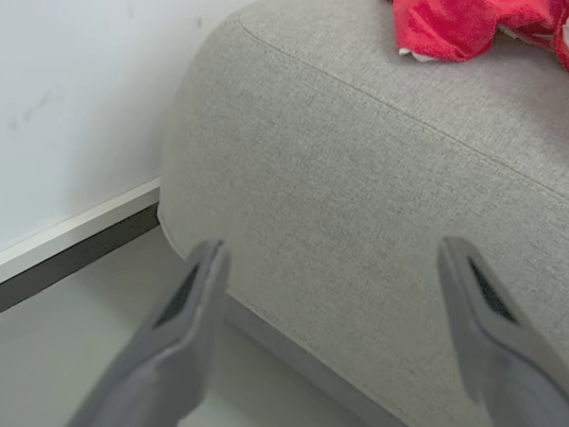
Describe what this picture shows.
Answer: Two open gripper fingers point towards a grey upholstered piece of furniture beside a white wall, with something red and fabric-like lying on top.
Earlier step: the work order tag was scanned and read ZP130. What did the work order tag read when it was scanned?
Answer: It read ZP130.
how about the point at (339, 326), is it farther than 30 centimetres from the camera
Answer: yes
From where this photo was taken, how far away is the seat at (546, 255) (centimetres)? Roughly is fine. Use a full sentence.
Answer: The distance between the lens and the seat at (546, 255) is 30 centimetres.
Camera distance of the point at (401, 305) (centimetres)? Roughly is fine. Use a full sentence.
Answer: In camera coordinates, the point at (401, 305) has a depth of 36 centimetres.
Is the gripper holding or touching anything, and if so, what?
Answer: The gripper is open and isn't holding anything.
Tell me which of the point at (133, 266) and the point at (457, 217) sits nearer to the lens. Use a full sentence.
Answer: The nearer to the camera, of the point at (133, 266) and the point at (457, 217), is the point at (457, 217).
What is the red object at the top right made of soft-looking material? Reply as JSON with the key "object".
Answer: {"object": "red cloth item"}
